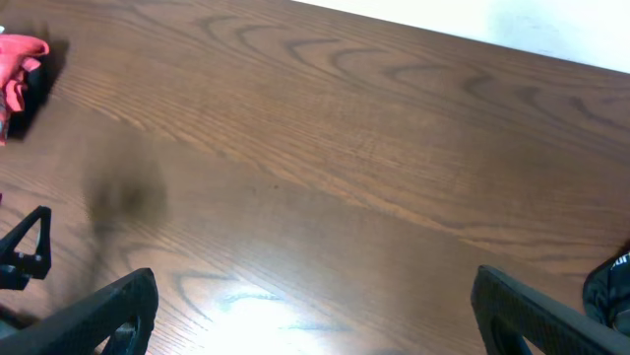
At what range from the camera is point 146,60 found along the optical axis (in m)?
0.656

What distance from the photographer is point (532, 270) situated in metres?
0.460

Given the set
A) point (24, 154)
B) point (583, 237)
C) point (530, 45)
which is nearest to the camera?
point (583, 237)

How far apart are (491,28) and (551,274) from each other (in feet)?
1.304

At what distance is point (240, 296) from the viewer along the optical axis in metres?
0.508

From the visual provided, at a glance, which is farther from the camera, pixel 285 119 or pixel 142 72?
pixel 142 72

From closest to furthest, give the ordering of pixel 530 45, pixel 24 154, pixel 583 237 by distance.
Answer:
pixel 583 237, pixel 530 45, pixel 24 154

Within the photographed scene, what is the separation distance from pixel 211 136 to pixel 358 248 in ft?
1.088

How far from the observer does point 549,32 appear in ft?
1.629

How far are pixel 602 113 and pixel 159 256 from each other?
76.0 cm

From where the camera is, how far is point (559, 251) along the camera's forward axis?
461mm

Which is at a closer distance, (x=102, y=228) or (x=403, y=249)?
(x=403, y=249)

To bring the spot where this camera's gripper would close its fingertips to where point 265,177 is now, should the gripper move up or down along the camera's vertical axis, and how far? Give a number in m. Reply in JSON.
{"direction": "up", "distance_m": 0.031}

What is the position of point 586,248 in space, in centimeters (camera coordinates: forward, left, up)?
(45.8, -39.7, -10.4)

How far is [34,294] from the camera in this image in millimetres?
557

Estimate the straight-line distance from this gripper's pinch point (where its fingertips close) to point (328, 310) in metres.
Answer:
0.426

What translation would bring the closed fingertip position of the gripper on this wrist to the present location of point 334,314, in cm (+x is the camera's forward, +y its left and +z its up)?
(38.8, -3.4, -17.4)

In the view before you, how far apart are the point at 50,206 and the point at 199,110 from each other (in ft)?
1.097

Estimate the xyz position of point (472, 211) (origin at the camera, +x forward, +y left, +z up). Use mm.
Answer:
(493, -248, -55)

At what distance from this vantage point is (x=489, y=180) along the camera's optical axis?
501 millimetres

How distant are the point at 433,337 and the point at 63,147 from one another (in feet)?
2.456

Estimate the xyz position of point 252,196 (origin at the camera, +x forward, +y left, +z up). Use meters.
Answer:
(0.548, 0.102, -0.036)

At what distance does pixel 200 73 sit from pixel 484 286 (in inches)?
25.49

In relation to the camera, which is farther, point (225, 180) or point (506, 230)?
point (225, 180)

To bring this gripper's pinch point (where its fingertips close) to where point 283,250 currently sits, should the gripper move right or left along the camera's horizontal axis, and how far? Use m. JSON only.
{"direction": "left", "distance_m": 0.047}

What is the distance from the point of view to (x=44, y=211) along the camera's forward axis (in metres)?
0.402

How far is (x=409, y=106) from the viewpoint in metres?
0.551
